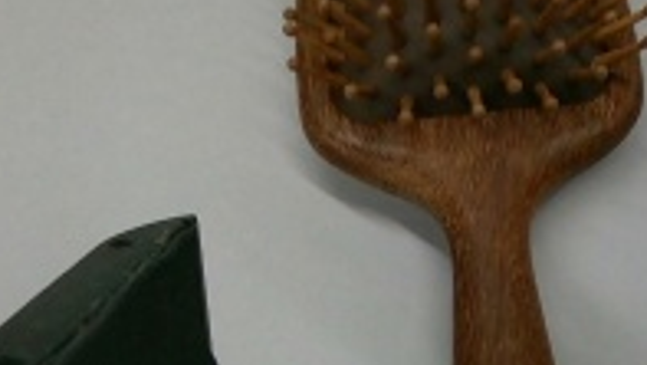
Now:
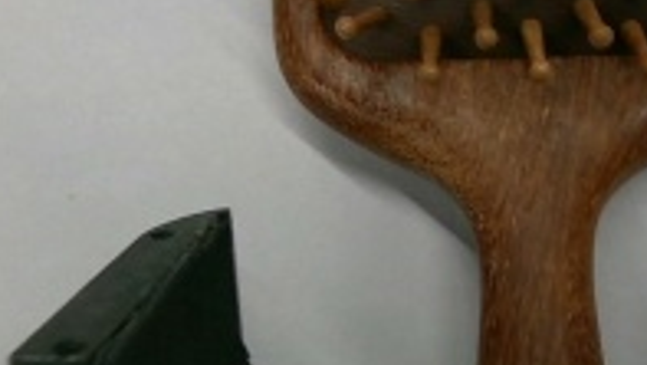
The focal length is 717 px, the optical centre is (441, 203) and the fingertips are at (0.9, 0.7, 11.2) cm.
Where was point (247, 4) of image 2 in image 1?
[280, 102]
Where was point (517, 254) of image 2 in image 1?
[474, 239]
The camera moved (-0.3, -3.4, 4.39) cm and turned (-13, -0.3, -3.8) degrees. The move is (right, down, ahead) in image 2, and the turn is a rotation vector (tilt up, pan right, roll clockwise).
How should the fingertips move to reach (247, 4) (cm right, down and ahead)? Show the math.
Same point in image 1: (280, 102)
Lens distortion: small
Corrected for the turn = (280, 102) rotated by (13, 0.3, 3.8) degrees = (287, -83)
Shift in y = -83 - 4 = -87 px
Pixels from centre = -83 - 203 = -286 px
Depth = (focal length * move down - pixels from centre * move ahead) / shift = (717 * (-3.4) - (-286) * 4.39) / (-87) = (-2437.8 - (-1255.54)) / (-87) = -1182.26 / (-87) = 13.6 cm
Right of the camera = (x - centre x) * depth / focal length = (247 - 441) * 13.6 / 717 = -3.7 cm
Down from the camera = (y - centre y) * depth / focal length = (4 - 203) * 13.6 / 717 = -3.8 cm
Offset = (right, down, depth) - fingertips = (-3.7, -3.8, 13.6) - (0.9, 0.7, 11.2) = (-4.6, -4.5, 2.4) cm
Between the fingers? no
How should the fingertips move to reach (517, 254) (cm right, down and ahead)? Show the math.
Same point in image 1: (474, 239)
Lens distortion: small
Corrected for the turn = (474, 239) rotated by (13, 0.3, 3.8) degrees = (481, 77)
Shift in y = 77 - 254 = -177 px
Pixels from centre = 77 - 203 = -126 px
Depth = (focal length * move down - pixels from centre * move ahead) / shift = (717 * (-3.4) - (-126) * 4.39) / (-177) = (-2437.8 - (-553.14)) / (-177) = -1884.66 / (-177) = 10.6 cm
Right of the camera = (x - centre x) * depth / focal length = (517 - 441) * 10.6 / 717 = 1.1 cm
Down from the camera = (y - centre y) * depth / focal length = (254 - 203) * 10.6 / 717 = 0.8 cm
Offset = (right, down, depth) - fingertips = (1.1, 0.8, 10.6) - (0.9, 0.7, 11.2) = (0.2, 0.1, -0.6) cm
Between the fingers? yes
